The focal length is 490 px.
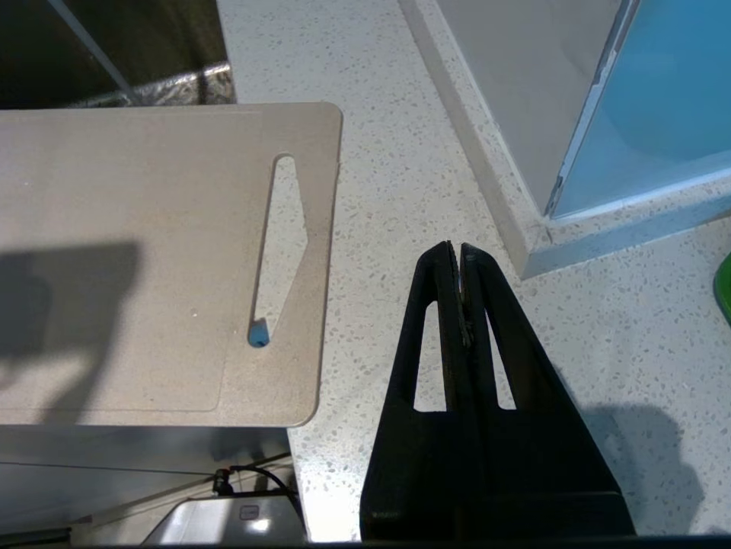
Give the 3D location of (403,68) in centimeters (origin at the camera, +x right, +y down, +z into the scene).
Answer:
(3.3, -17.7, 42.1)

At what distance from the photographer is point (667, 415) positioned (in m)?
0.273

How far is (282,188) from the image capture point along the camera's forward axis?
0.364 metres

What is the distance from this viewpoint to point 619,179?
0.269m

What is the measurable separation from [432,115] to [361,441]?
0.257 meters

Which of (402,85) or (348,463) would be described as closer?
(348,463)

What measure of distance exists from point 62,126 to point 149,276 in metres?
0.166

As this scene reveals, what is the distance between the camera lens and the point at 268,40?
463 mm

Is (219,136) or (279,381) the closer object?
(279,381)

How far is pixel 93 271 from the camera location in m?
0.341

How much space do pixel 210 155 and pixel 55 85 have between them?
1.540 ft

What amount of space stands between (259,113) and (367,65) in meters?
0.107

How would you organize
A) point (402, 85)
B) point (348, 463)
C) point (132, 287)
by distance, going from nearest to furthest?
1. point (348, 463)
2. point (132, 287)
3. point (402, 85)

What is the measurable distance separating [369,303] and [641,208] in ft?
0.601

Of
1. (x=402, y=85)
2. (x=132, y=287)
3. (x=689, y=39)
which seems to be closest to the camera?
(x=689, y=39)

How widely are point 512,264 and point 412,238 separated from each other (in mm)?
72

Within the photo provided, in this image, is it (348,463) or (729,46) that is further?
(348,463)

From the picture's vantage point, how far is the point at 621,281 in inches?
12.49

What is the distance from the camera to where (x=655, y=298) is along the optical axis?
30.8cm

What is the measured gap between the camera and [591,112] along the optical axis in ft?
0.682

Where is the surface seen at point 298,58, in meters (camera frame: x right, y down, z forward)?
(-0.059, -0.192, 0.444)

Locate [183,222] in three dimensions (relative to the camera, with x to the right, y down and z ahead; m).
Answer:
(-0.123, -0.035, 0.348)

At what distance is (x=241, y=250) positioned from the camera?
332 mm
